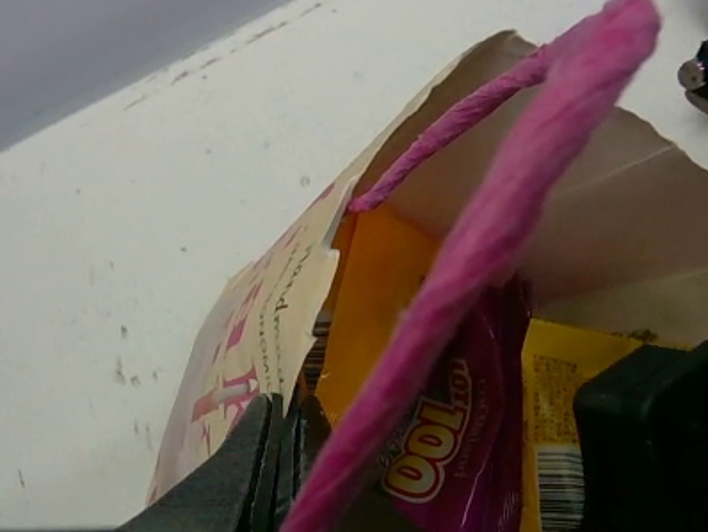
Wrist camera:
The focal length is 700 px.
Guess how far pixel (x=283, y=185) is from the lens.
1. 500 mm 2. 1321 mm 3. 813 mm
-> 1.
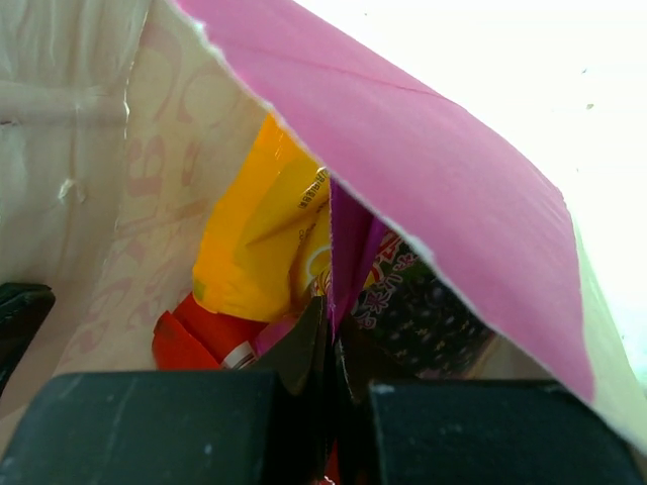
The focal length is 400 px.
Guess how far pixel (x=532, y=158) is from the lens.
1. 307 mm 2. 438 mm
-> 1.
